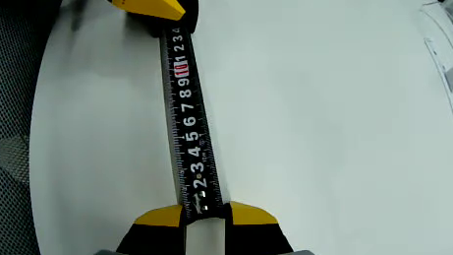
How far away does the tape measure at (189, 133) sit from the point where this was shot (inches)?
approximately 4.7in

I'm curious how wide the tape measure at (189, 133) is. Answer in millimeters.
approximately 23mm

